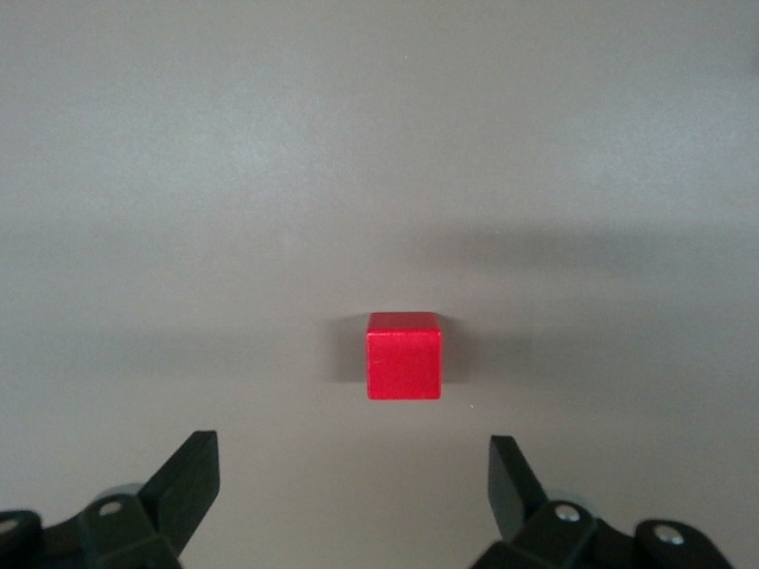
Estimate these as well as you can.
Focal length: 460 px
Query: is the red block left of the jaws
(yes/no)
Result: no
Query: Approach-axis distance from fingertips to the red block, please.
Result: 0.14 m
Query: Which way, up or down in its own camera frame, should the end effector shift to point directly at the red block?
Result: up
